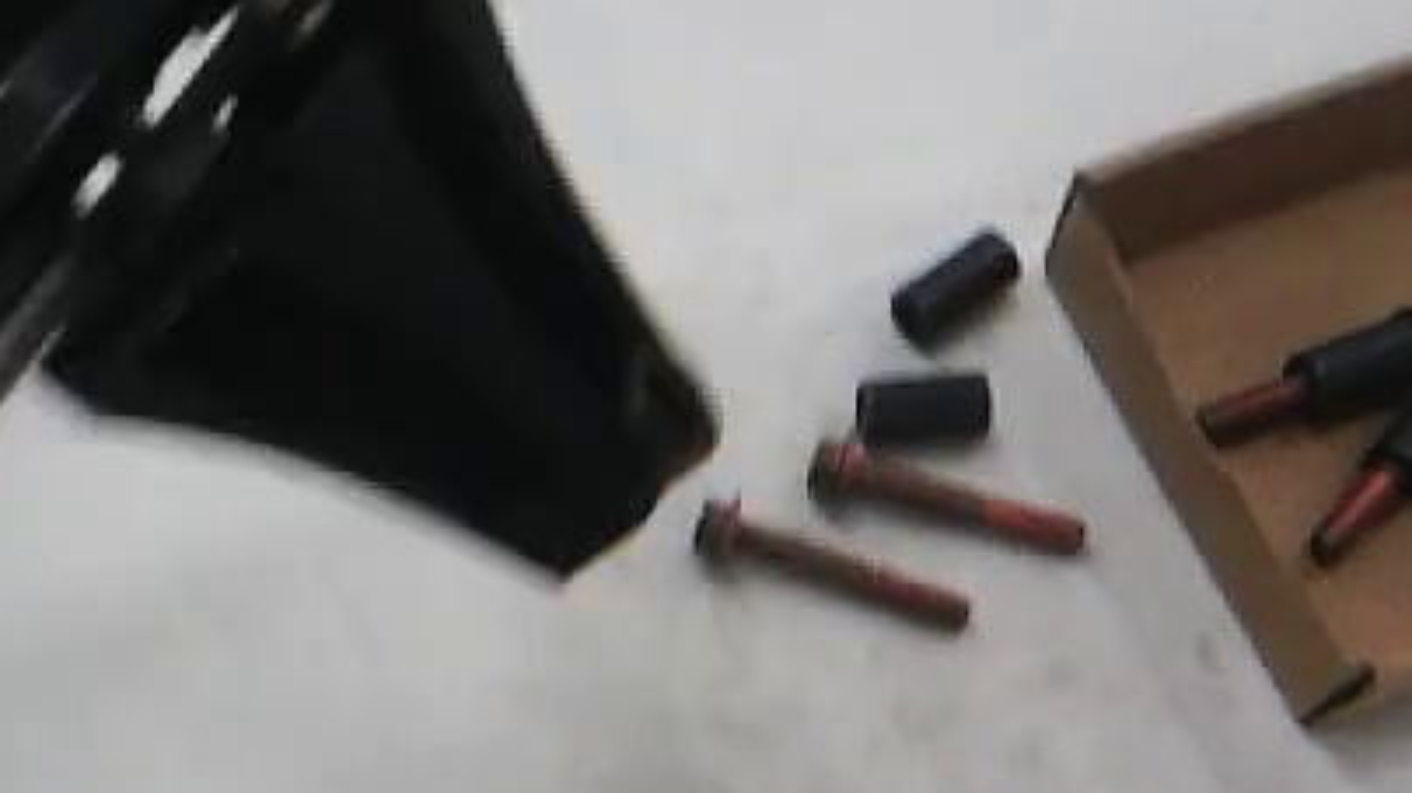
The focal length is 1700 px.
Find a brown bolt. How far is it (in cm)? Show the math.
Pixel: (847, 476)
Opposite edges: (810, 465), (1086, 528)
Size in pixels = √((1086 - 810)² + (528 - 465)²) = 283 px
True size ≈ 7.4 cm
Distance = focal length · true size / size in pixels = 1700 · 7.4 / 283 = 44.5 cm
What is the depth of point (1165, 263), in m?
0.485
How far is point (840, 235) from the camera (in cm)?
48.7
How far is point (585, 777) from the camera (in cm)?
42.5
